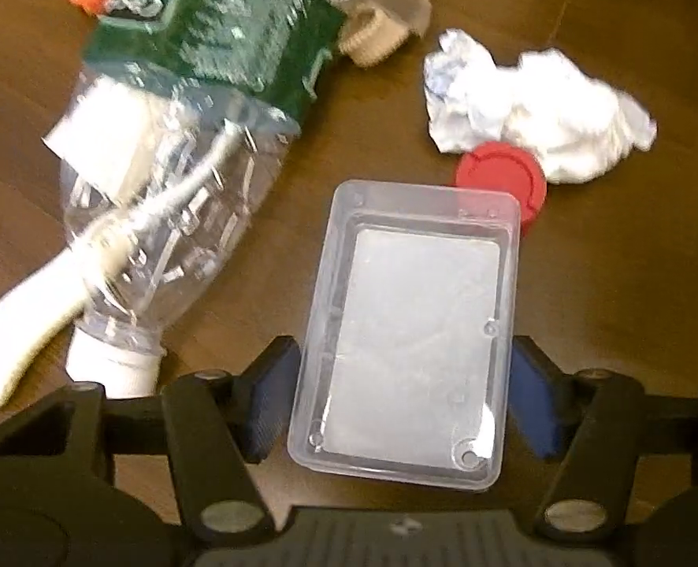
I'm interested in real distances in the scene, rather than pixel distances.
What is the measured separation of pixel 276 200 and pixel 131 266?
61 millimetres

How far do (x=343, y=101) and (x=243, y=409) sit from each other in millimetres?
163

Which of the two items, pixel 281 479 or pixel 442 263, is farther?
pixel 281 479

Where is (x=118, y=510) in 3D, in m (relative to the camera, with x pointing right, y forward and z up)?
(-0.028, 0.064, -0.028)

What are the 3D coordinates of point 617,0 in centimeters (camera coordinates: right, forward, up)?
(12.7, 24.0, 13.4)

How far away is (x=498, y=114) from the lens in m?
0.188

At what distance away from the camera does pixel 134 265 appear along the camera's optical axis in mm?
194

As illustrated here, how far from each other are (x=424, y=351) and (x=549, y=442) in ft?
0.141

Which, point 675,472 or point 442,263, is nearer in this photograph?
point 442,263

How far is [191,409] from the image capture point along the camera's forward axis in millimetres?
92

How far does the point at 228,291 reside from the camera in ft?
0.712

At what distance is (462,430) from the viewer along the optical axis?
0.130m

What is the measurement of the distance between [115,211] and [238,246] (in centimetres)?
4.9

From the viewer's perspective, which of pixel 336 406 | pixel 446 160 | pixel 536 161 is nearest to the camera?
pixel 336 406

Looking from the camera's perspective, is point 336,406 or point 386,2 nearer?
point 336,406

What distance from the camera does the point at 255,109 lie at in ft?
0.622

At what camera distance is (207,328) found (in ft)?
0.704

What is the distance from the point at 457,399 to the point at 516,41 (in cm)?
17.5

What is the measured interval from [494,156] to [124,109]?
130 millimetres

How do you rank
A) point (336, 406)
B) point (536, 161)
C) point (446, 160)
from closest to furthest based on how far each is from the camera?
point (336, 406) < point (536, 161) < point (446, 160)

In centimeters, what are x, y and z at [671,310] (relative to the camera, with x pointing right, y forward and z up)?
(12.1, 20.1, -1.3)

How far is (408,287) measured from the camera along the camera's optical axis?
141 mm

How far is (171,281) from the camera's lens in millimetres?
194
